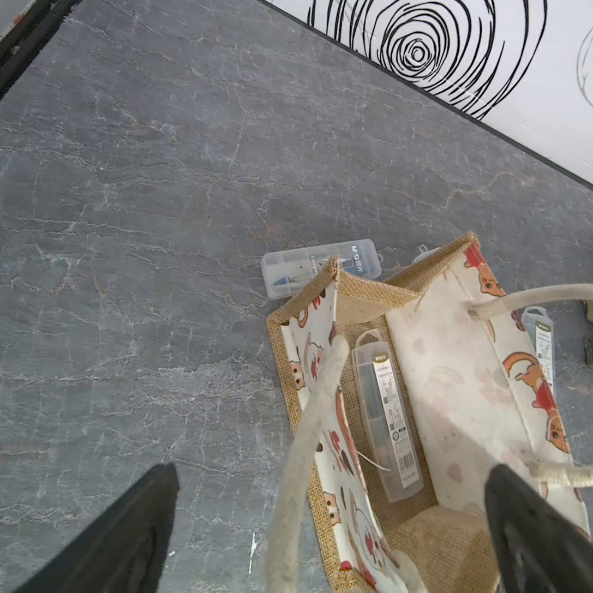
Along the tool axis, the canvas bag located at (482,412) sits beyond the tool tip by 6 inches.
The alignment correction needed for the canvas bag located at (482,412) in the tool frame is 5 inches right and 6 inches down.
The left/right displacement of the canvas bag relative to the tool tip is 5 inches right.
